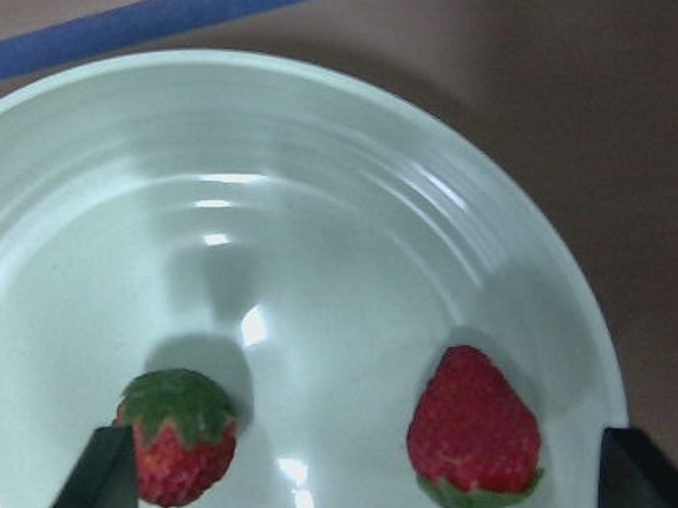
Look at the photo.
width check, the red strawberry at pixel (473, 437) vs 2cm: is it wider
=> Yes.
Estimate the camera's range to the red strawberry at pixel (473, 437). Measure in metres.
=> 0.173m.
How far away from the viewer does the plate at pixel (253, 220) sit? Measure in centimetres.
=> 19.0cm.
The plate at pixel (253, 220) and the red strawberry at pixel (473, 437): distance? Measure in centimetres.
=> 7.3cm.
